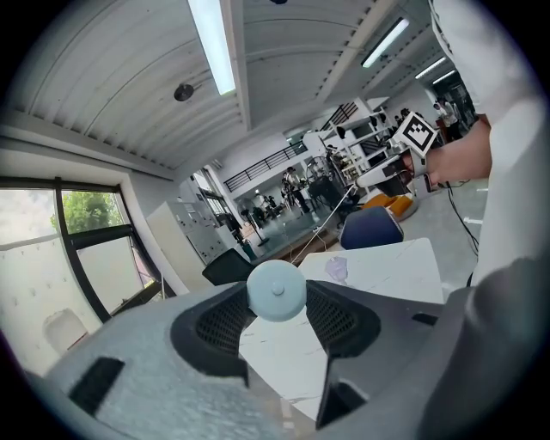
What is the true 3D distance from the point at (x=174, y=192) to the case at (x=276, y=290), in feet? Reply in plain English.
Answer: Close to 9.7 feet.
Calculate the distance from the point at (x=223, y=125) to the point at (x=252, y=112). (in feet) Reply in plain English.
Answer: About 1.9 feet apart.
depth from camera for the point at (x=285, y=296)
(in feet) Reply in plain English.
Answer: I'd estimate 0.3 feet.
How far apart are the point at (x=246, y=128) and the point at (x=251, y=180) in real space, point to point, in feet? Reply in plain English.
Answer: Around 9.3 feet, point to point.
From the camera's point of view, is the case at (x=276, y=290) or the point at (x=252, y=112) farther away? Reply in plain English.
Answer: The point at (x=252, y=112) is farther.
